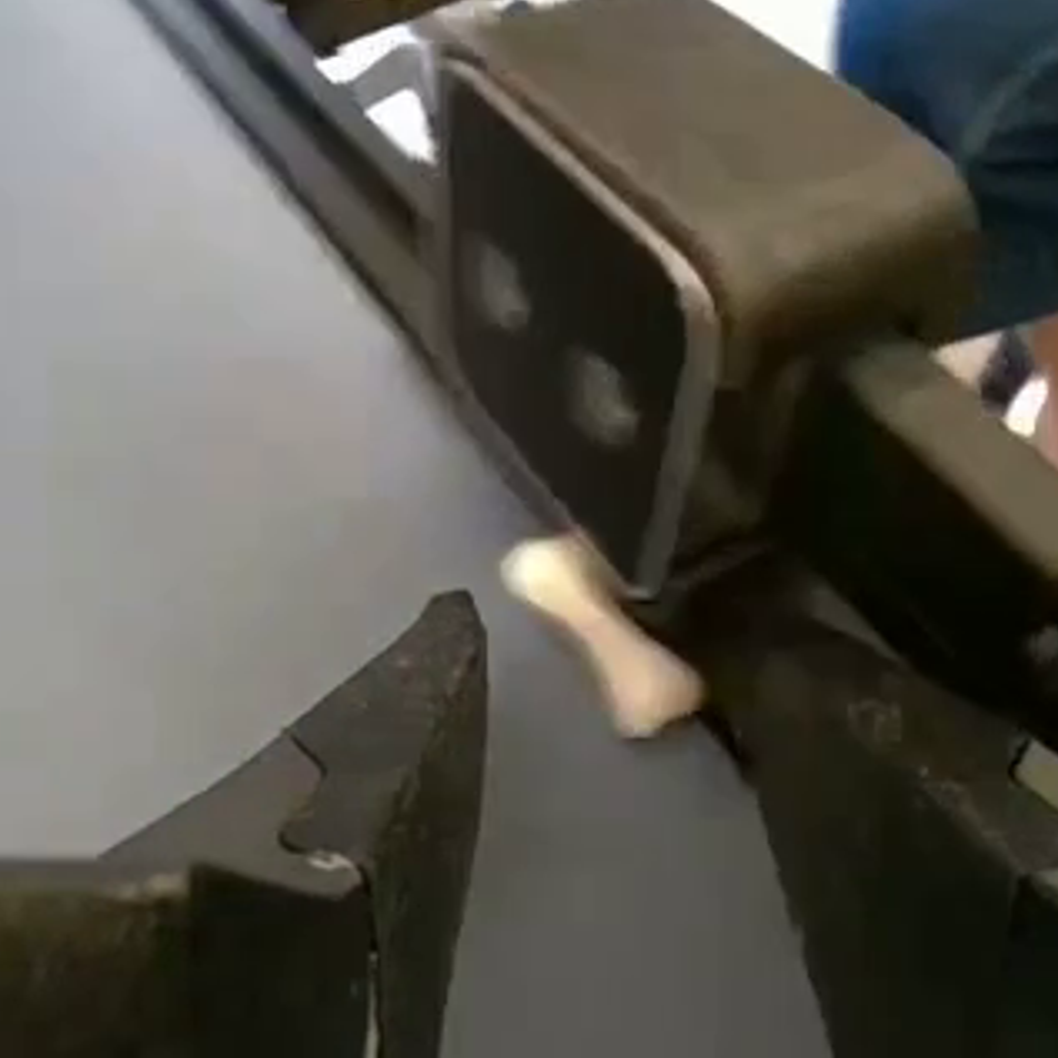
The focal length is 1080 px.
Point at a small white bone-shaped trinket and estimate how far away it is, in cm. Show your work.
Pixel: (592, 632)
Opposite edges: (529, 538), (673, 723)
Size in the image = √((673 − 529)² + (723 − 538)²) = 234 px
True size ≈ 2.6 cm
Distance from the camera = focal length × true size ÷ size in the image = 1080 × 2.6 ÷ 234 = 12.0 cm
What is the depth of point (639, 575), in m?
0.105
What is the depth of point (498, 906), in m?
0.104
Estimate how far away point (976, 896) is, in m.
0.061
